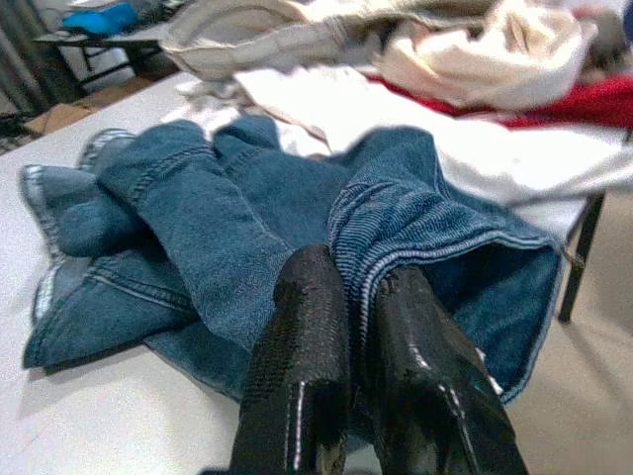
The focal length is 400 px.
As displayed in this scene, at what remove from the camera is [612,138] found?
29.3 centimetres

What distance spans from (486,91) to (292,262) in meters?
0.309

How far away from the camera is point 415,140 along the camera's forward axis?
0.173 metres

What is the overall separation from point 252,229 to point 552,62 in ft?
0.941

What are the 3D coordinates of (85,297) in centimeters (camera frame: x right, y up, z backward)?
(-13.0, -3.4, -22.4)

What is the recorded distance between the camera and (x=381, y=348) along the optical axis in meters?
0.067

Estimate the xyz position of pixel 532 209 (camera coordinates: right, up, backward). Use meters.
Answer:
(0.137, 0.018, -0.256)

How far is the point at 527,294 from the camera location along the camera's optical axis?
0.109 metres

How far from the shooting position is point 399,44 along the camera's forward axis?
396 mm

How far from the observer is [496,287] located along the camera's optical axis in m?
0.110

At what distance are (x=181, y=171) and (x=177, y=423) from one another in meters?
0.127

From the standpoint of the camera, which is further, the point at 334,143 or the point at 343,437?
the point at 334,143

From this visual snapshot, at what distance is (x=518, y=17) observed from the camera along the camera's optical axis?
14.22 inches

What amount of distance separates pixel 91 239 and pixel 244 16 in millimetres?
335

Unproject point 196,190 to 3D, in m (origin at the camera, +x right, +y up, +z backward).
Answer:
(-0.062, 0.023, -0.204)

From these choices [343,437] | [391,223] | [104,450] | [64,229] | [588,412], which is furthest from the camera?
[588,412]

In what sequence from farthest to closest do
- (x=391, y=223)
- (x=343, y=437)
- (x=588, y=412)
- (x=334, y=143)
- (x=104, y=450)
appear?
(x=588, y=412) > (x=334, y=143) > (x=104, y=450) > (x=391, y=223) > (x=343, y=437)

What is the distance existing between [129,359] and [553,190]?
0.275 meters

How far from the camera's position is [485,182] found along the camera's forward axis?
27.3 centimetres

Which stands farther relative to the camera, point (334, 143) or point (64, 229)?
point (334, 143)

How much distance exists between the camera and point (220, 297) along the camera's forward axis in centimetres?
15.3

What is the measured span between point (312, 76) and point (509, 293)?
0.380 m

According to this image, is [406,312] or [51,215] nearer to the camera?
[406,312]
